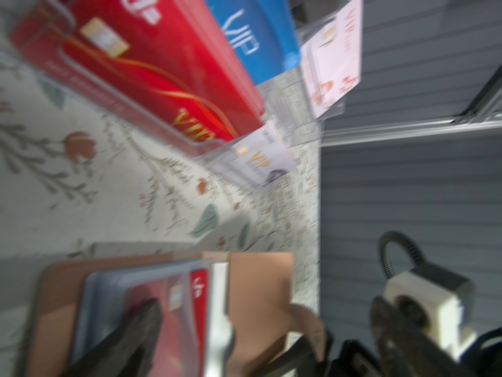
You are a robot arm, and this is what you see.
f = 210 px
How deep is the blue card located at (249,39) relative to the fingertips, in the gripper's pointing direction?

0.068 m

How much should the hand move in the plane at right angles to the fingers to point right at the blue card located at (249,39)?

0.006 m to the left; 0.103 m up

